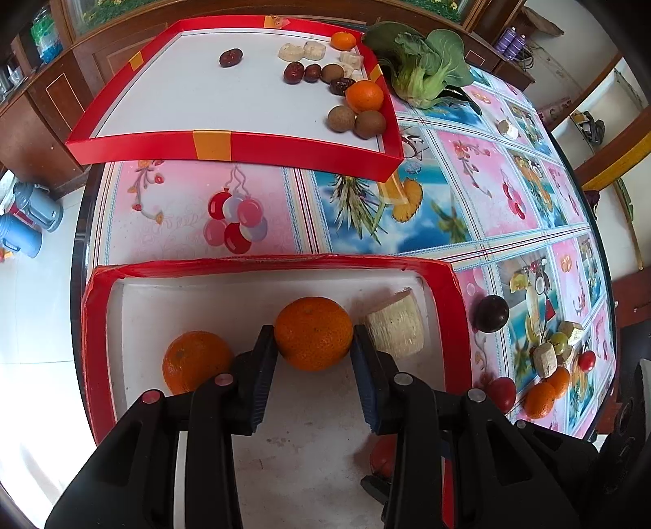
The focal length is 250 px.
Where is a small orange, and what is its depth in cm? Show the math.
Pixel: (313, 331)
Opposite edges: (274, 334), (352, 334)
Span in pixels = 352 − 274 = 78 px
Real span ≈ 3.4 cm
Distance from the camera = focal length × real span ÷ span in pixels = 250 × 3.4 ÷ 78 = 10.9 cm
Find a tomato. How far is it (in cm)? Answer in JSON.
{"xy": [500, 390], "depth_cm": 12.8}
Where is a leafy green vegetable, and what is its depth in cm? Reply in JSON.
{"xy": [423, 66], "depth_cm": 16.8}
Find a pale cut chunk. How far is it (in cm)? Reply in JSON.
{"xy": [394, 326], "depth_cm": 11.1}
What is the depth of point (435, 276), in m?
0.141
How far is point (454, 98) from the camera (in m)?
0.210
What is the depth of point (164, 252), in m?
0.133
